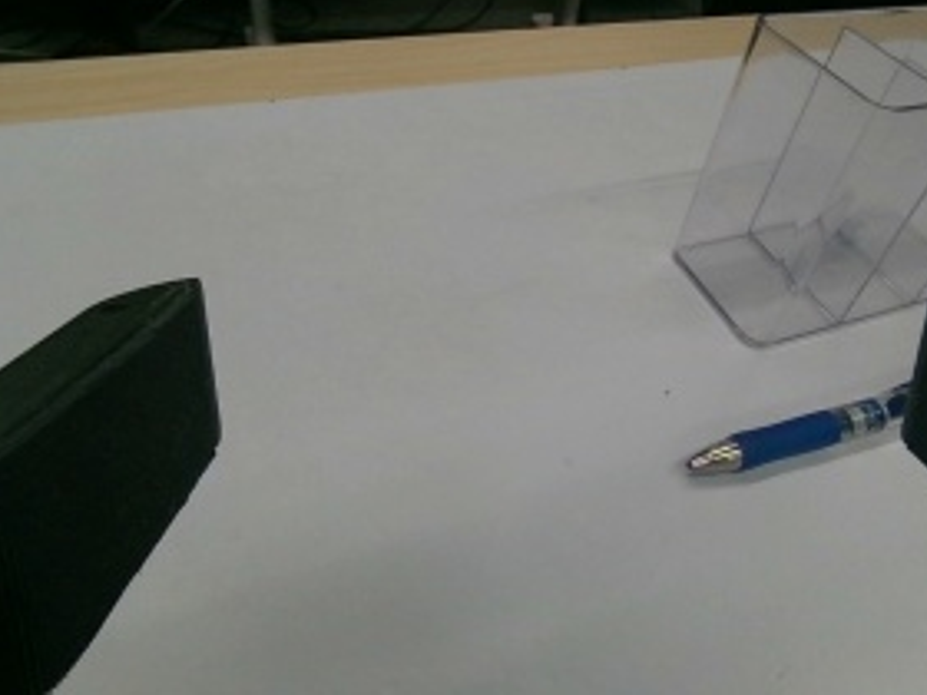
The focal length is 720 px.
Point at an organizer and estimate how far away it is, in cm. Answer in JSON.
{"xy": [902, 140], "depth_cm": 20.7}
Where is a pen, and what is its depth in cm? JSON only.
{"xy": [862, 418], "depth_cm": 23.4}
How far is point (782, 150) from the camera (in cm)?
23.3
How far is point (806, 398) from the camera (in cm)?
25.2
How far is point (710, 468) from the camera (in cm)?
22.1
